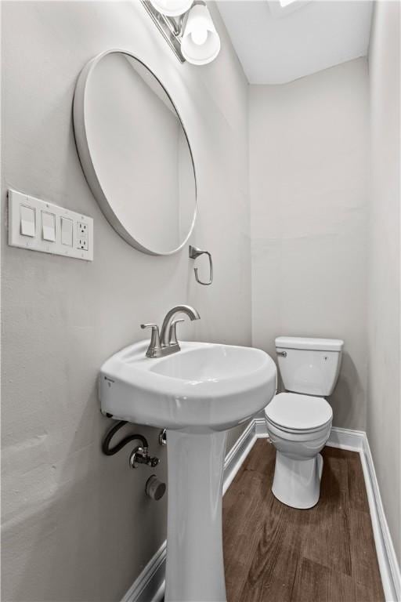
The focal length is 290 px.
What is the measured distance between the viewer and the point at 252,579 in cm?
105

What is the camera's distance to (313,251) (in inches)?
79.4

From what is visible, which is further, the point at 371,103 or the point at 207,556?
the point at 371,103

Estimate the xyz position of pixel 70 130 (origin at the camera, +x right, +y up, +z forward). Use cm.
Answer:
(-32, 42, 71)

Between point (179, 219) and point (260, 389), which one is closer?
point (260, 389)

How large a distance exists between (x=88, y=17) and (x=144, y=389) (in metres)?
0.99

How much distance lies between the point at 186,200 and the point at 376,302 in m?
1.10

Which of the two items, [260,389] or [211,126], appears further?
[211,126]

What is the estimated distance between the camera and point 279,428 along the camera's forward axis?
1330 mm

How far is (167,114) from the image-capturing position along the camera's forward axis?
1.11m

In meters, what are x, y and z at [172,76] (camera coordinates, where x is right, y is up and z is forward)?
(-0.11, 0.92, 1.18)

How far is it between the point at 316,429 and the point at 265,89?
231 centimetres

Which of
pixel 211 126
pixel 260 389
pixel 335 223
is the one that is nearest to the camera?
pixel 260 389

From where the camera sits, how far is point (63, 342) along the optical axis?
0.69 m

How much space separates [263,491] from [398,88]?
1.87 metres

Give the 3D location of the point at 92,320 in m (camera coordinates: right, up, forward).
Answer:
(-0.29, -0.05, 0.77)

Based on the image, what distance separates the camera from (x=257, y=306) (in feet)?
7.07

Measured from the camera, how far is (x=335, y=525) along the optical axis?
1292 mm

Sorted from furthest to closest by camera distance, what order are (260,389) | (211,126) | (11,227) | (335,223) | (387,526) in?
(335,223) → (211,126) → (387,526) → (260,389) → (11,227)

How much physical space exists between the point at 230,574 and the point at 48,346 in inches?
43.5

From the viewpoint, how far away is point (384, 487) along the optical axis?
4.04 ft

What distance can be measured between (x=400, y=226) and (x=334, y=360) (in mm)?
988

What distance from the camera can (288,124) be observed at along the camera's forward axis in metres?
2.08
